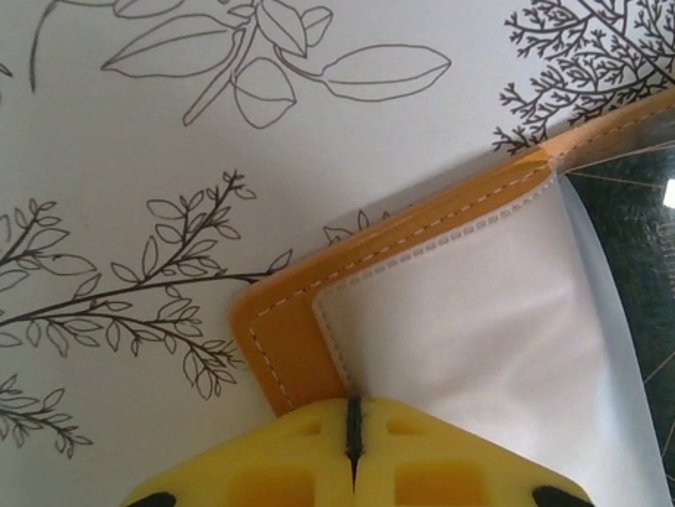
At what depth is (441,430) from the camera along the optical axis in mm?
79

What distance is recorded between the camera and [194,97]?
0.079 m

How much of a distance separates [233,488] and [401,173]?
0.051 m

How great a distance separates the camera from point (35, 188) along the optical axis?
7.7 centimetres

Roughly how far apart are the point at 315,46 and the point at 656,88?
62 mm

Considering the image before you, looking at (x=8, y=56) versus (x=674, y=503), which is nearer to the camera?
(x=8, y=56)

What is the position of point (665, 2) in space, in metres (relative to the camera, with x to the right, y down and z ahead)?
(0.056, -0.043, 0.094)

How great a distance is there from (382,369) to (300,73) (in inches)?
1.87

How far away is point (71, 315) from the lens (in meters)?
0.083

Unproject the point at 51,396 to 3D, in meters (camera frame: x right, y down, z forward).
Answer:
(-0.042, 0.021, 0.085)

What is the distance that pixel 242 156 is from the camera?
0.272ft

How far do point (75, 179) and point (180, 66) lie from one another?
0.070 ft

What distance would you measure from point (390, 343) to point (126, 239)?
0.141 feet

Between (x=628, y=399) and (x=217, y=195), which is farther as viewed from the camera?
(x=628, y=399)

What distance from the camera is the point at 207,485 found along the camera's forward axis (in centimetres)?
6.7

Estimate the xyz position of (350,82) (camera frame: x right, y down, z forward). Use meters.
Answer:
(0.002, -0.026, 0.084)

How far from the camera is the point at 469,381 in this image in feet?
0.317

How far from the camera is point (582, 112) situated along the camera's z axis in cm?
9.5

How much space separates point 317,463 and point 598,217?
0.203 ft

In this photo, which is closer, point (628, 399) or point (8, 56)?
point (8, 56)

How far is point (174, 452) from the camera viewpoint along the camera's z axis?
0.303 feet
